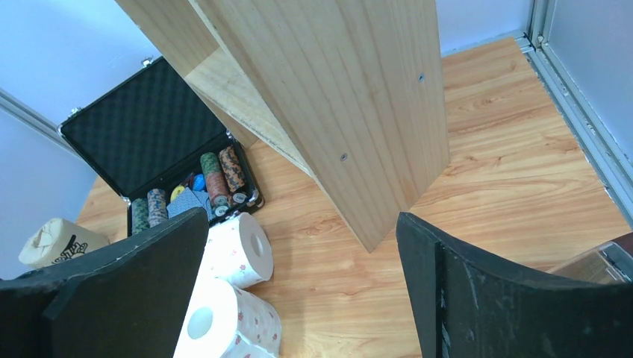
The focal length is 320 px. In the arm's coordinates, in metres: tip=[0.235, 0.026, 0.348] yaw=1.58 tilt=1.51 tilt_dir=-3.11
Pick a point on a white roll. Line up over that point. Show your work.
White roll: pixel (231, 326)
Going straight down, the gripper lands at: (409, 336)
Offset right in the picture ≈ -0.191 m
Offset up in the picture ≈ 0.006 m
Picture right, in the arm's axes = (cos(yaw), sin(yaw)) = (cos(1.58), sin(1.58)) = (-0.009, 1.000)
Picture up, in the arm's axes = (-sin(yaw), cos(yaw)) = (-1.000, -0.009)
Move = offset right × picture right + offset up × picture up = -0.191 × (-0.009, 1.000) + 0.006 × (-1.000, -0.009) = (-0.004, -0.191) m
Target = tip + move = (0.235, 0.026) + (-0.004, -0.191) = (0.231, -0.165) m
Distance to move = √((-0.004)² + (-0.191)²) = 0.191 m
Lined up before moving (within 0.02 m)? 0.191 ≥ 0.02, so no
